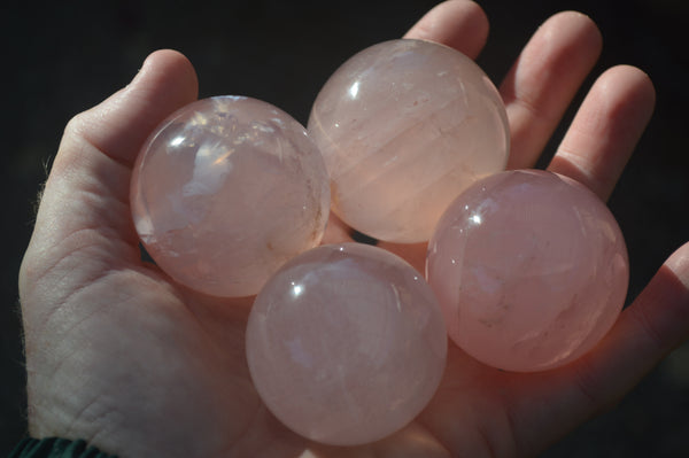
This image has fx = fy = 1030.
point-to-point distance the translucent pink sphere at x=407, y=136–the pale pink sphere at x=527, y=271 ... 4.7 cm.
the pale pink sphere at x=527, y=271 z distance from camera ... 24.4 cm.
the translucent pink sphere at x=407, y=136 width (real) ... 5.3 cm.
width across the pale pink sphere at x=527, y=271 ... 4.9 cm.
